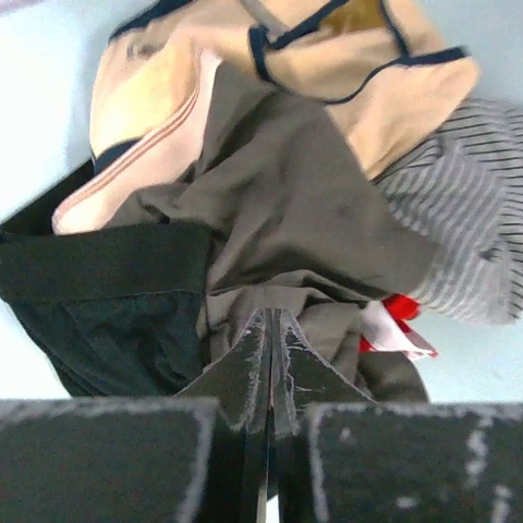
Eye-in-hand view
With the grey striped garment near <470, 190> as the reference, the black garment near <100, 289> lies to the left in the picture.
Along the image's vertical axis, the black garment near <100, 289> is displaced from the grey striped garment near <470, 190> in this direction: down.
